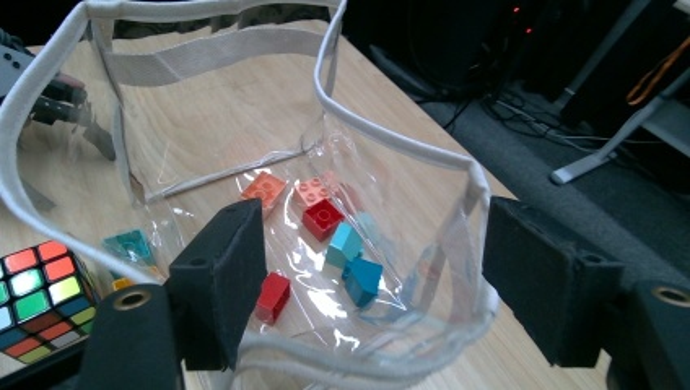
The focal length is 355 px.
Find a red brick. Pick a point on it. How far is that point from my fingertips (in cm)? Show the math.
Where the fingertips would meet: pixel (372, 215), depth ≈ 11.2 cm
Red brick: pixel (323, 218), depth ≈ 37.5 cm
Forward = object depth − fingertip depth = 37.5 − 11.2 = 26.3 cm
Right of the fingertips ≈ -3.2 cm
Down from the fingertips ≈ 1.8 cm
Distance = √(forward² + right² + down²) = √(26.3² + (-3.2)² + 1.8²) = 26.6 cm
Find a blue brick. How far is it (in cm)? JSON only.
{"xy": [363, 281], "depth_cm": 31.9}
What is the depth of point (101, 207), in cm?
34.7
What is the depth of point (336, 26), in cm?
26.0
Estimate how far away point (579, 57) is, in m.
1.809
